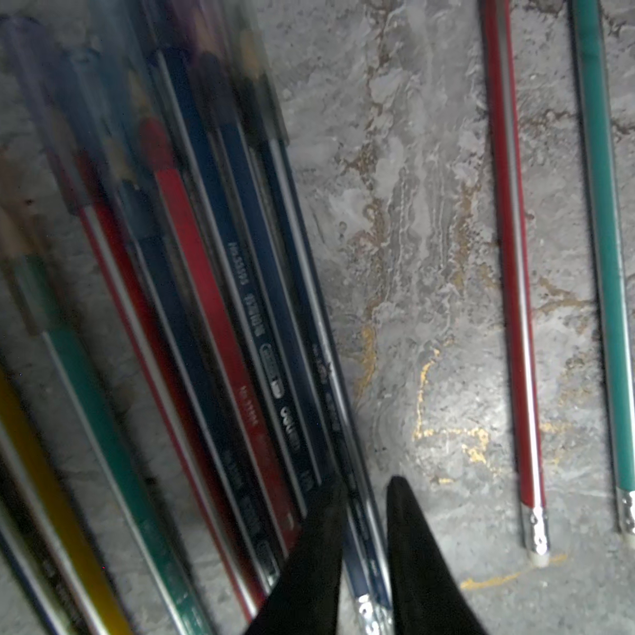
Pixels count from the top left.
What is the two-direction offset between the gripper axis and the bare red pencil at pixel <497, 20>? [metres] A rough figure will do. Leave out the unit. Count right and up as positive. (+0.04, +0.11)
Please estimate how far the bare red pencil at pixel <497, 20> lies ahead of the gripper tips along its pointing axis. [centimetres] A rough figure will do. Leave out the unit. 7
